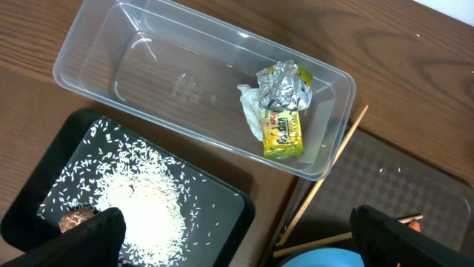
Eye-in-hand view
Which way is the shallow black tray at (27,230), left or right of the gripper jaws? -> Left.
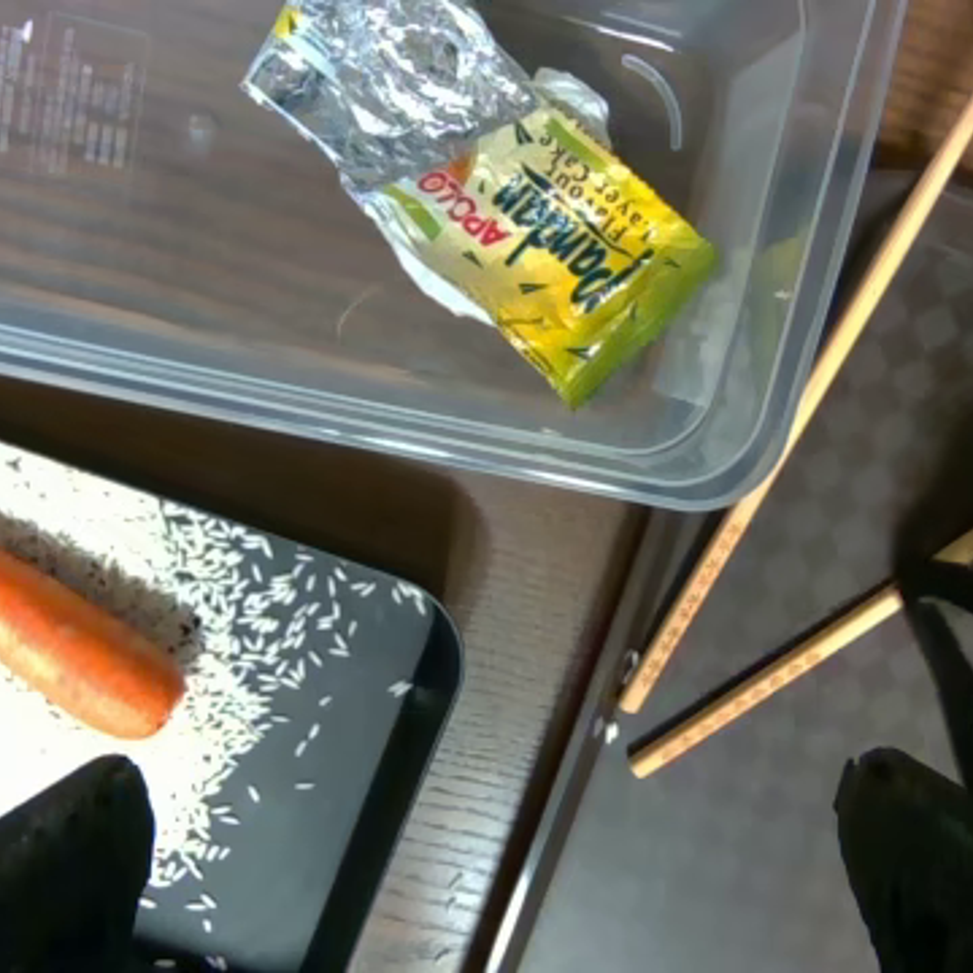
Which way is the carrot at (63,644), left or right of the gripper jaws? -> Left.
